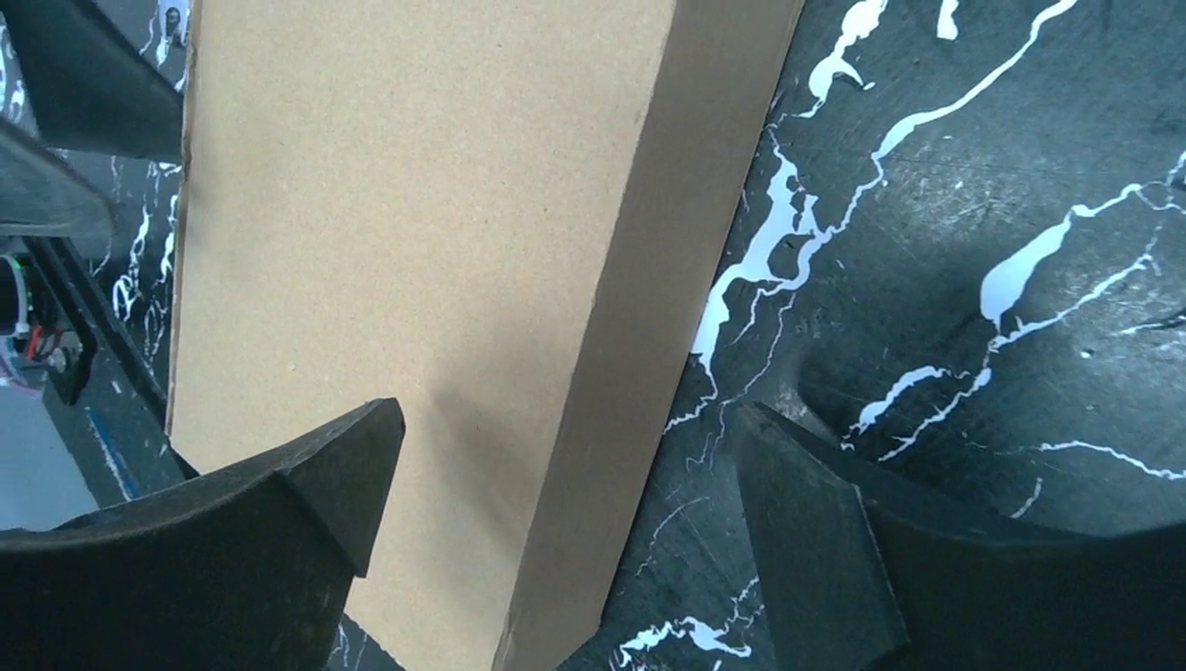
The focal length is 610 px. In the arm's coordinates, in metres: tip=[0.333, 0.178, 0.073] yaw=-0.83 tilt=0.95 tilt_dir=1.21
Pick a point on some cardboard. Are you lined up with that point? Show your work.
Cardboard: at (467, 161)
Where the gripper would land if lowered vertically: (562, 413)
Error right in the image ≈ -0.022 m
Error up in the image ≈ 0.062 m
Image right, in the arm's axes = (cos(yaw), sin(yaw)) = (cos(-0.83), sin(-0.83)) = (0.675, -0.738)
Image up, in the arm's axes = (-sin(yaw), cos(yaw)) = (0.738, 0.675)
Move = error right · image right + error up · image up = -0.022 · (0.675, -0.738) + 0.062 · (0.738, 0.675) = (0.031, 0.058) m
New position = tip + move = (0.333, 0.178) + (0.031, 0.058) = (0.364, 0.236) m
Distance to move = √(0.031² + 0.058²) = 0.066 m
Lined up (within 0.02 m)? 0.066 ≥ 0.02, so no
